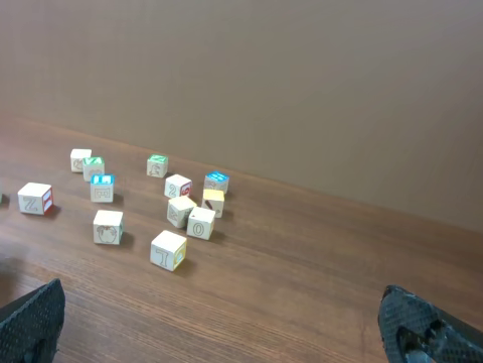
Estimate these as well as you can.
Q: With x counting up from the image's left edge, would assigning the small wooden cube at column 36, row 193's x to the cream oval-marked cube at column 166, row 256 by mistake give an x that is too large or too small?
A: Too small
Q: A gripper sweeps horizontally across the image from the left edge to the right edge. Which does it pass first, the small wooden cube at column 36, row 193 or the cream oval-marked cube at column 166, row 256?
A: The small wooden cube
Q: Treated as a south-up map, would the cream oval-marked cube at column 166, row 256 lie to the north of the small wooden cube at column 36, row 193?
A: Yes
